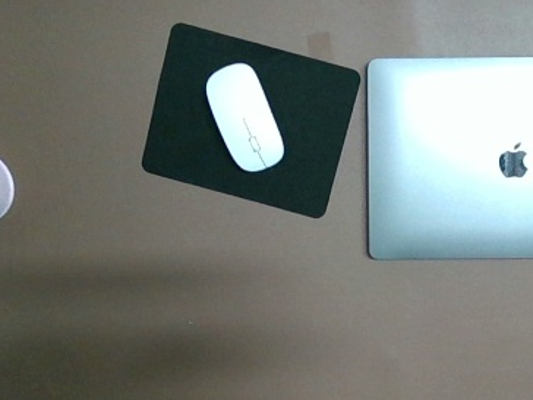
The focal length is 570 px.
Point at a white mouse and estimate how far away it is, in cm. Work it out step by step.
Location: (240, 109)
Endpoints: (224, 68), (264, 169)
Size in pixels = sqrt((264 - 224)^2 + (169 - 68)^2) = 109 px
Real size ≈ 11.0 cm
Distance = focal length * real size / size in pixels = 570 * 11.0 / 109 = 57.5 cm
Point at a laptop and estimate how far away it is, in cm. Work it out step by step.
Location: (504, 156)
Endpoints: (513, 58), (515, 256)
Size in pixels = sqrt((515 - 513)^2 + (256 - 58)^2) = 198 px
Real size ≈ 20.7 cm
Distance = focal length * real size / size in pixels = 570 * 20.7 / 198 = 59.6 cm
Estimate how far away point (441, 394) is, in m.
0.639
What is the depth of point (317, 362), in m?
0.638
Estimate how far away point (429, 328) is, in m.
0.629
